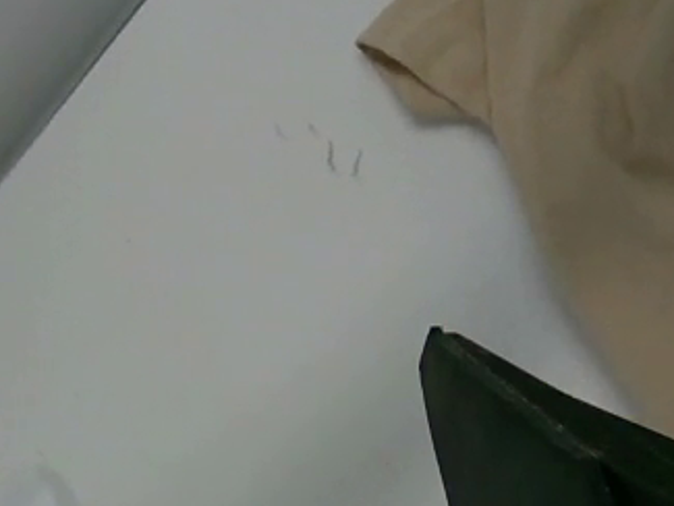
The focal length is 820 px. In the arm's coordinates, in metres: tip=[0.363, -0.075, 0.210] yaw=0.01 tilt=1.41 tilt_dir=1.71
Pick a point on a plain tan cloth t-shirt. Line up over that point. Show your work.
Plain tan cloth t-shirt: pixel (656, 21)
Spot straight below the gripper: (566, 504)
Offset right in the picture ≈ 0.077 m
Offset up in the picture ≈ 0.148 m
Picture right, in the arm's axes = (cos(yaw), sin(yaw)) = (cos(0.01), sin(0.01)) = (1.000, 0.010)
Picture up, in the arm's axes = (-sin(yaw), cos(yaw)) = (-0.010, 1.000)
Move = offset right × picture right + offset up × picture up = 0.077 × (1.000, 0.010) + 0.148 × (-0.010, 1.000) = (0.076, 0.149) m
New position = tip + move = (0.363, -0.075) + (0.076, 0.149) = (0.439, 0.074) m
Length of the move = √(0.076² + 0.149²) = 0.167 m
Already lined up (within 0.02 m)? 0.167 ≥ 0.02, so no
